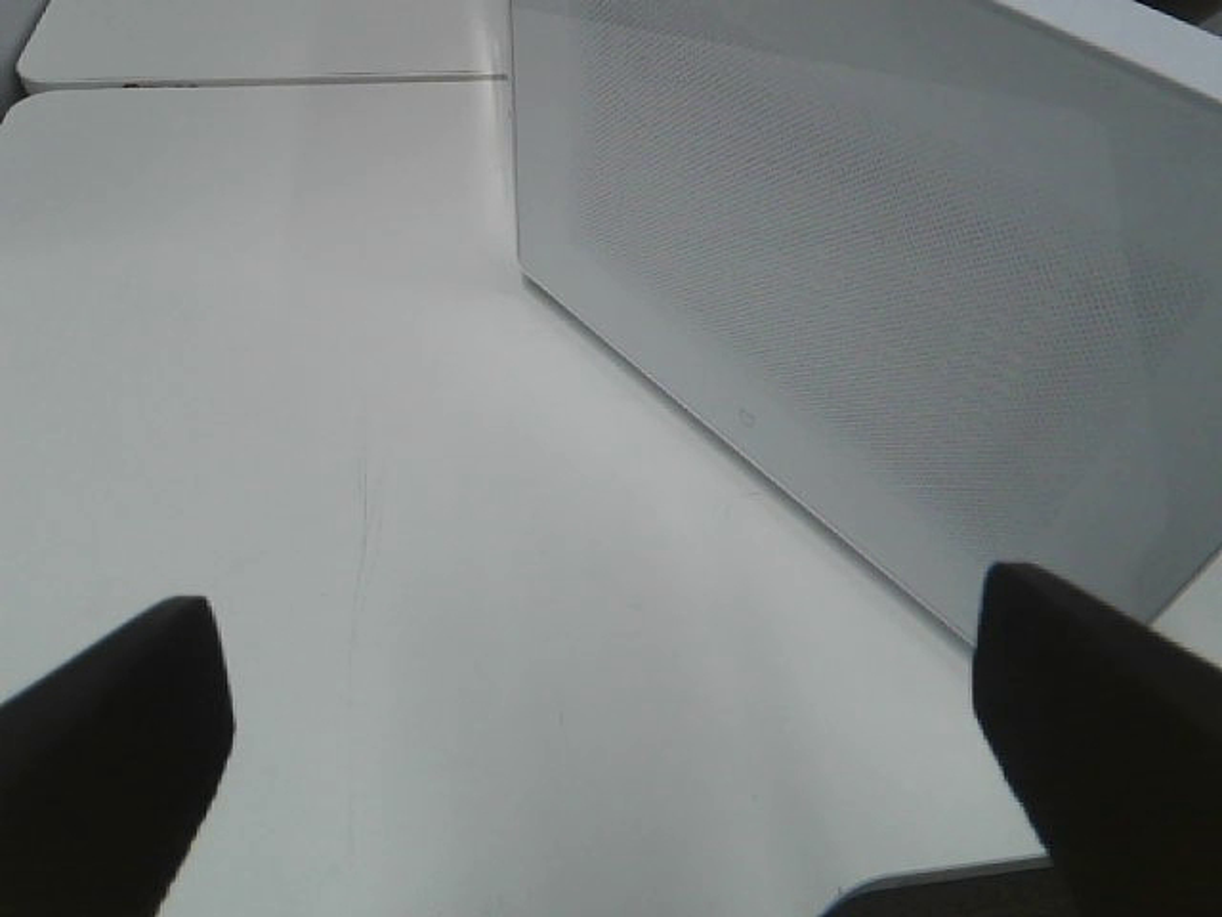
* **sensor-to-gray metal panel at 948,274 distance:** 31 centimetres.
